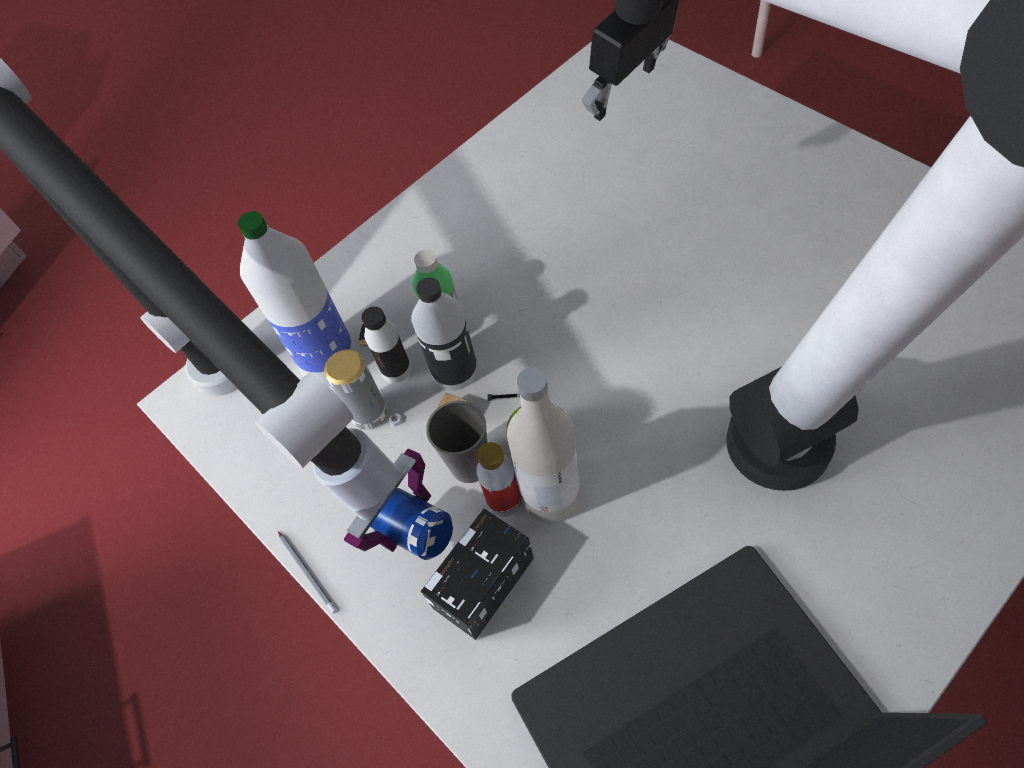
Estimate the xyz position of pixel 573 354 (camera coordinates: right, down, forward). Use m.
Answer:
(0.089, -0.043, 1.184)

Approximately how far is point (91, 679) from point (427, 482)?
1.006 metres

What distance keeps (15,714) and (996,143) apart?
187.4 centimetres

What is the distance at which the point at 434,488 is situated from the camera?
1101mm

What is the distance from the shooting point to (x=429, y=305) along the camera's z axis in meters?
1.033

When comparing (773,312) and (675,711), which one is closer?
(675,711)

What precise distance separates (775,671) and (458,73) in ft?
6.603

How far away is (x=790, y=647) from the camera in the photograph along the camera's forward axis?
939 mm

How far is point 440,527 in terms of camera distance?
37.62 inches

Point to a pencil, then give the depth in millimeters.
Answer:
(307,573), 1052 millimeters

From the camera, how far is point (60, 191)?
82.4 centimetres

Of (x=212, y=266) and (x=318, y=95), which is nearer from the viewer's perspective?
(x=212, y=266)

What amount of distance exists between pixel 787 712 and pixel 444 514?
440 mm

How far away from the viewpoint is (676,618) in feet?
3.180

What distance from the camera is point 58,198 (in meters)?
0.828

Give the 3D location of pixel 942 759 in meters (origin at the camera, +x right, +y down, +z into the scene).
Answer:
(0.738, 0.644, 1.405)

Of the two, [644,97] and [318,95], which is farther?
[318,95]

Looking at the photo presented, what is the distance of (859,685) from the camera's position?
2.990ft
